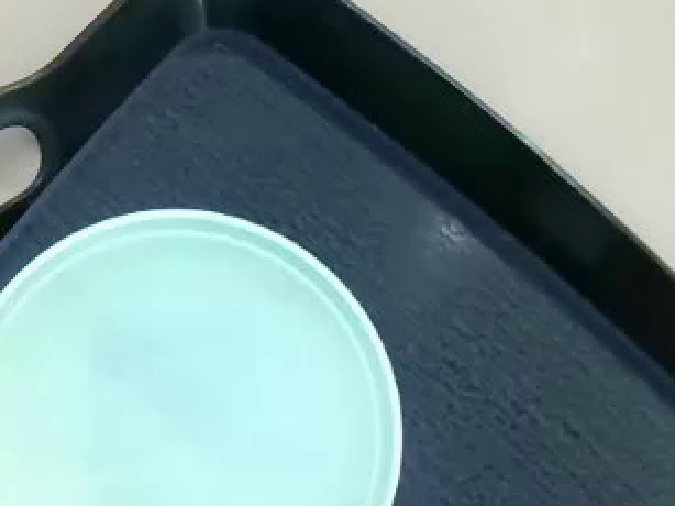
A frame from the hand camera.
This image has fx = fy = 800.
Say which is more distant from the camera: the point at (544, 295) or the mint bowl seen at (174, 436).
The point at (544, 295).
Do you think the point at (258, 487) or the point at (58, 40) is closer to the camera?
The point at (258, 487).
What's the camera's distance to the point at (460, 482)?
About 260 mm.
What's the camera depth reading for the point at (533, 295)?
About 285 mm.
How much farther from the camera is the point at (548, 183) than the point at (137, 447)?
About 89 mm.
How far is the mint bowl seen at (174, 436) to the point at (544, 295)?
About 155 mm.
